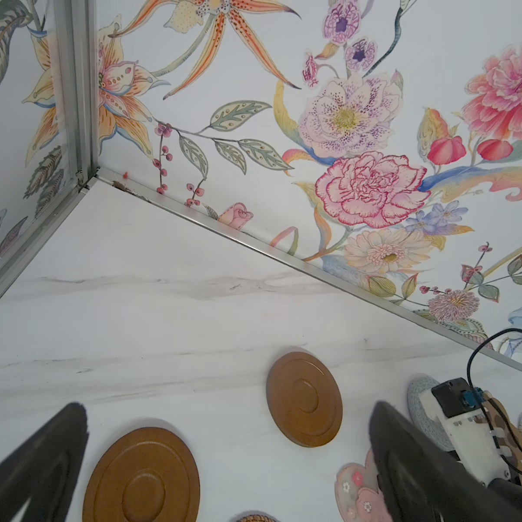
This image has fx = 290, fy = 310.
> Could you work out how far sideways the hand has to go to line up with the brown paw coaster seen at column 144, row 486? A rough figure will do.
left: 8 centimetres
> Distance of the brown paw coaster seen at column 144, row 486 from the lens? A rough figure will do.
29 centimetres
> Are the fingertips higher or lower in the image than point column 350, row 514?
higher
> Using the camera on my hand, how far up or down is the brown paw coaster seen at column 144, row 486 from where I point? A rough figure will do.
down: 23 centimetres
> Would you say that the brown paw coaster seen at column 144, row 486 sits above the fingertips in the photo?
no
